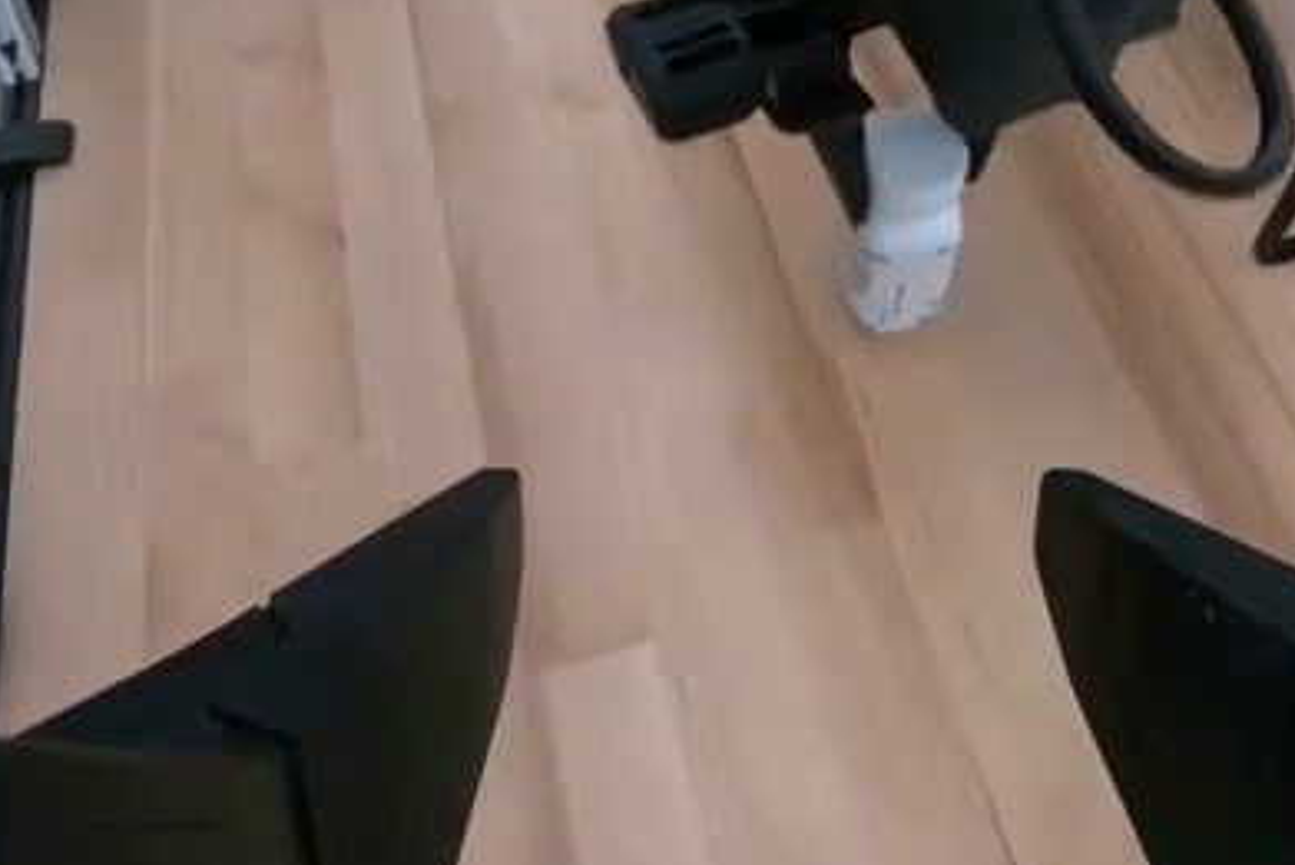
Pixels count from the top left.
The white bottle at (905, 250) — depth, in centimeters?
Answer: About 39.2 cm from the camera.
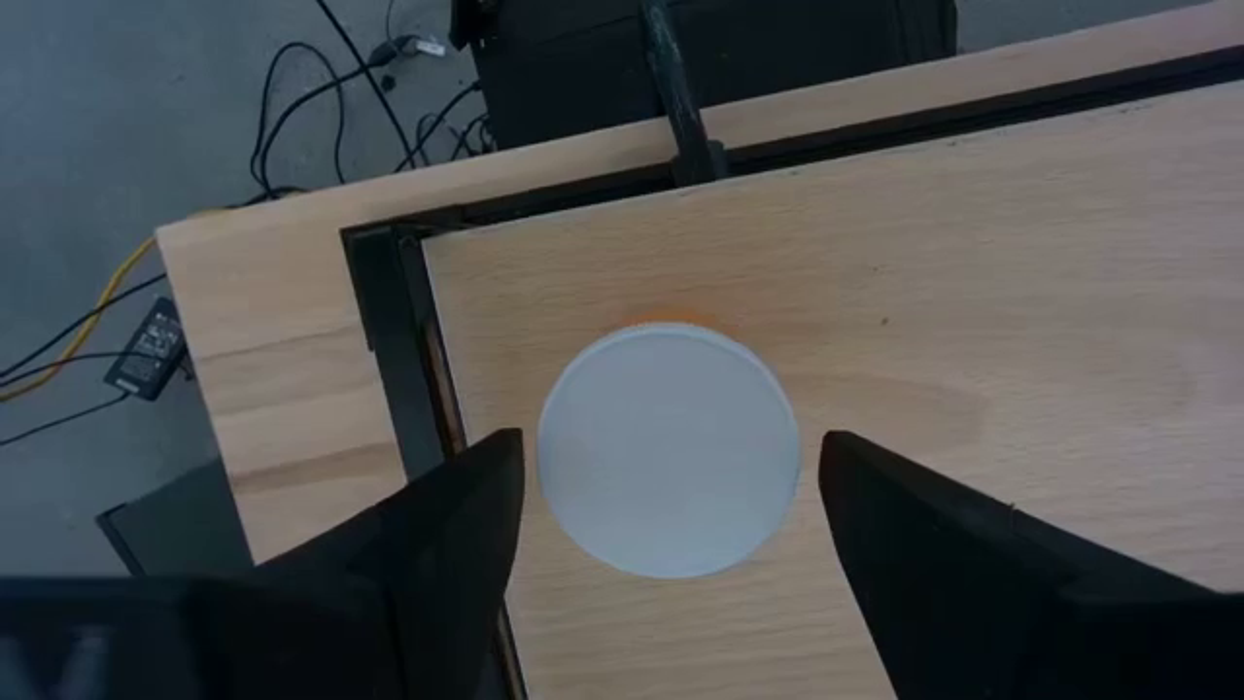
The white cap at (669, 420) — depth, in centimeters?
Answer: About 9.7 cm from the camera.
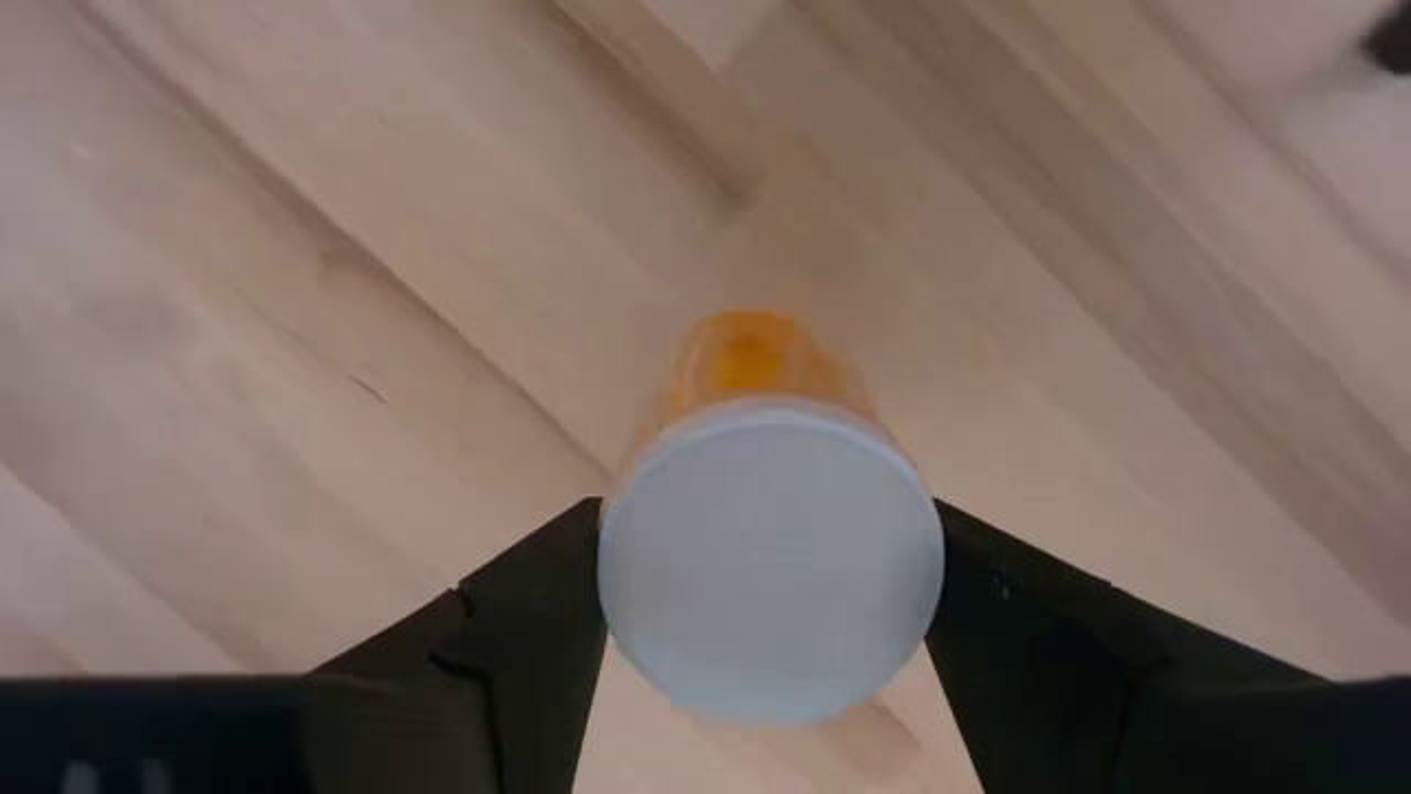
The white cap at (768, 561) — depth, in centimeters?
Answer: About 8.9 cm from the camera.
